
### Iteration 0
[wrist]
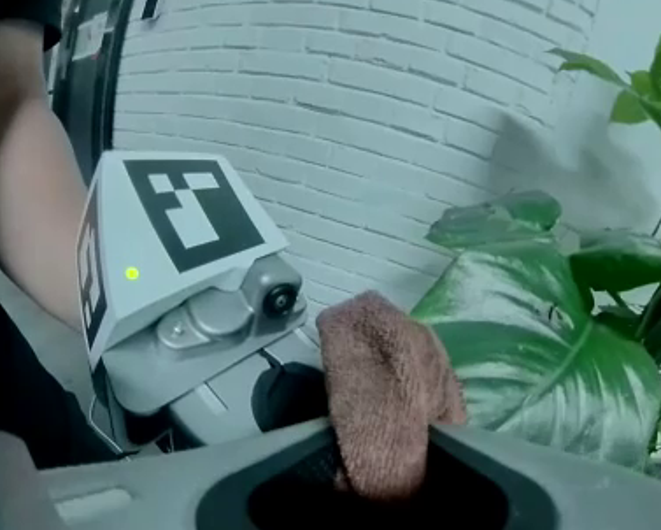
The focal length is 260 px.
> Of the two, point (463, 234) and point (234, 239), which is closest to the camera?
point (234, 239)
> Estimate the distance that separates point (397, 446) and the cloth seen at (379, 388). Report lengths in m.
0.020
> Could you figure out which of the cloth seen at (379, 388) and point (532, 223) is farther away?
point (532, 223)

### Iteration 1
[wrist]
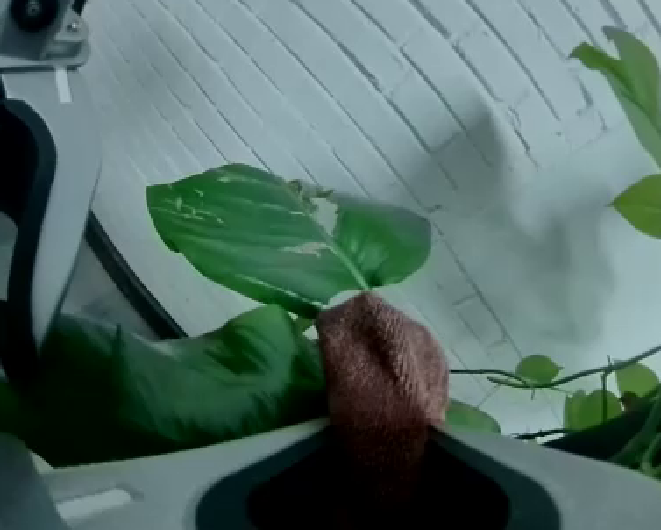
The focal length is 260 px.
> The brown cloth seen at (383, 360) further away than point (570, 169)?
no
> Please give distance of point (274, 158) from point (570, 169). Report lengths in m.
0.510
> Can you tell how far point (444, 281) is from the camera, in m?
0.453
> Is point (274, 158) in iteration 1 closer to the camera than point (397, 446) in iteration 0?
no
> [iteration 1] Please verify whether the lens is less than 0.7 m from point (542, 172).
yes
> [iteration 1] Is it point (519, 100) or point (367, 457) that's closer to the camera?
point (367, 457)
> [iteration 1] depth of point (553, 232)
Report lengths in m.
0.332
